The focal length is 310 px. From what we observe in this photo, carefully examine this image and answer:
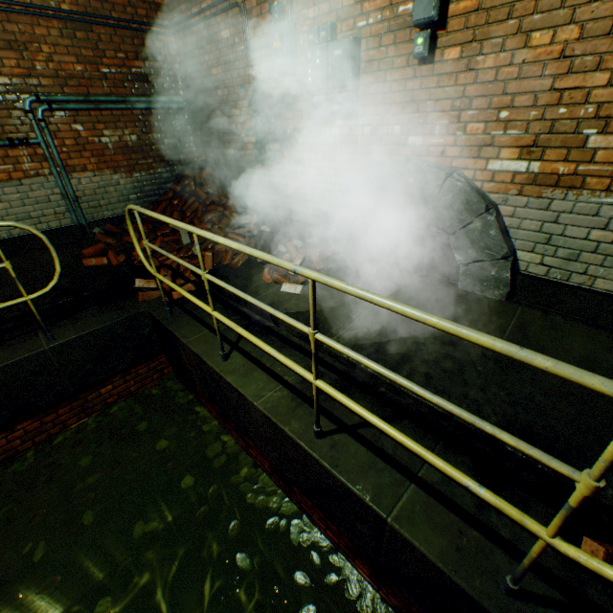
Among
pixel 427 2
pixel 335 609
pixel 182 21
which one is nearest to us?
pixel 427 2

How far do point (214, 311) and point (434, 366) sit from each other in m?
1.98

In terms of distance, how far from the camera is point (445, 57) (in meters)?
2.60

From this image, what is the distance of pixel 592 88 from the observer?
2.10 meters

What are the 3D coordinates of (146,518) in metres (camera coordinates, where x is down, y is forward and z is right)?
(3.63, 5.25, -2.75)

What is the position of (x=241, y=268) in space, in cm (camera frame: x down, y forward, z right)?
(-56, 454, -96)

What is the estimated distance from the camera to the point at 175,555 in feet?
18.0

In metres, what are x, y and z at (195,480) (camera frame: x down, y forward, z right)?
(3.30, 5.82, -2.10)

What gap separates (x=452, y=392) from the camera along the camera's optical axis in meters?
2.40

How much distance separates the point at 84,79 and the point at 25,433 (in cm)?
490

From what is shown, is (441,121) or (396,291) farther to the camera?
(396,291)

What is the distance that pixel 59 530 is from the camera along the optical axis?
421cm

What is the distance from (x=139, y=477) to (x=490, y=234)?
5.85m

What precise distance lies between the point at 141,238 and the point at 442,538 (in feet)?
18.8

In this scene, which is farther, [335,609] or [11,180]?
[11,180]

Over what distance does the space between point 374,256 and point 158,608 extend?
6.57 meters

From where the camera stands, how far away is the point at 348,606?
3.13 metres

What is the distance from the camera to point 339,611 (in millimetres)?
3422

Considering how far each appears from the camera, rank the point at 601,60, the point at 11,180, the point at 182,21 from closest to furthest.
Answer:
the point at 601,60
the point at 11,180
the point at 182,21

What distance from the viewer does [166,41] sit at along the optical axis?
5.04 meters

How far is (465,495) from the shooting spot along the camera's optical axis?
186 centimetres

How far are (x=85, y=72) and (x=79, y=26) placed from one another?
53 centimetres
